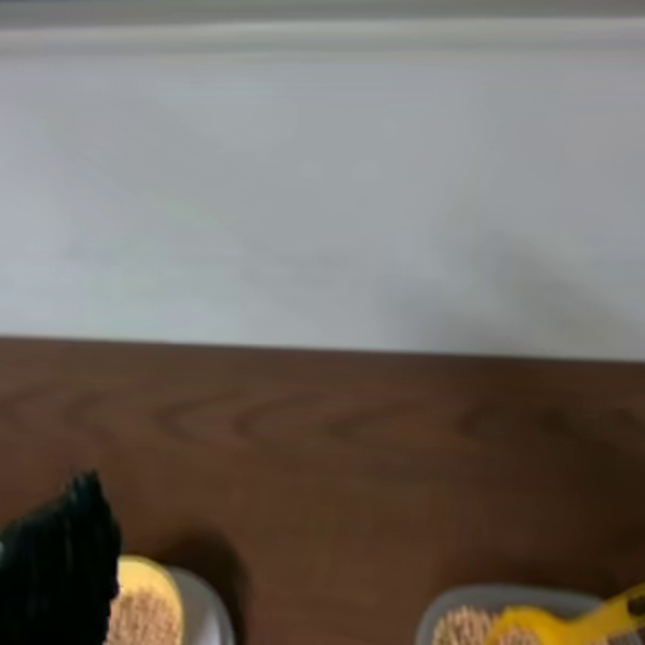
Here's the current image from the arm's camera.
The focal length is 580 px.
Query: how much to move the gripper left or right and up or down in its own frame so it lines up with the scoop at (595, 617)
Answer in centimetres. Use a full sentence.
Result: To line the gripper up with the scoop at (595, 617) in its own frame, it should move 14.7 centimetres right and 30.0 centimetres down.
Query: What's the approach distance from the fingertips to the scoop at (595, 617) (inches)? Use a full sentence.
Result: In the pointing direction, the distance still to close between the jaws and the scoop at (595, 617) is 8.7 inches.
